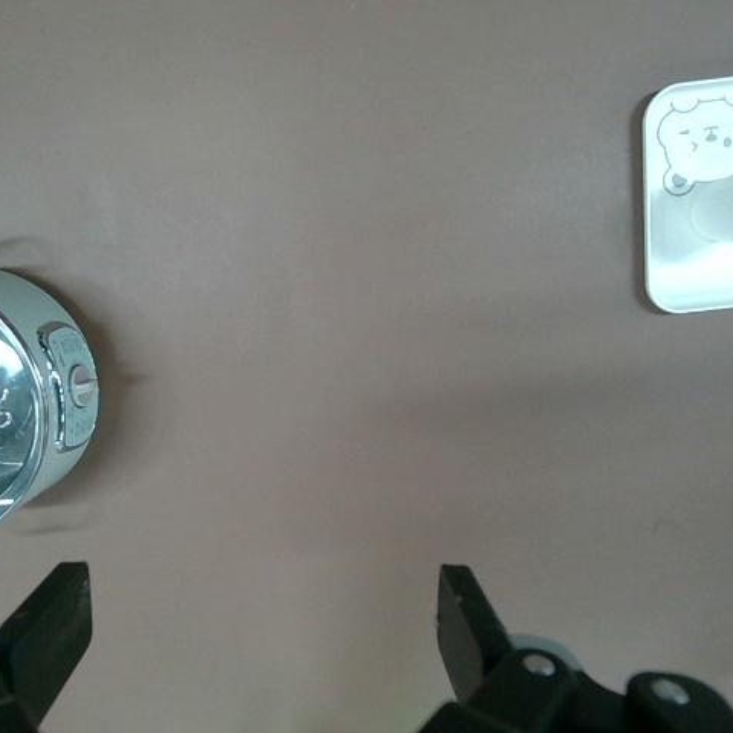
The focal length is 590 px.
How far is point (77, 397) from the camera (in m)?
0.55
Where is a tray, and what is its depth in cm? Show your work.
Pixel: (694, 275)
Edge pixels: (713, 80), (713, 309)
Size in pixels = 309 − 80 = 229 px
Real size ≈ 22.1 cm
Depth = focal length × real size / size in pixels = 590 × 22.1 / 229 = 56.9 cm
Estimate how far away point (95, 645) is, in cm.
69.4
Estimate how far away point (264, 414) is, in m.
0.64
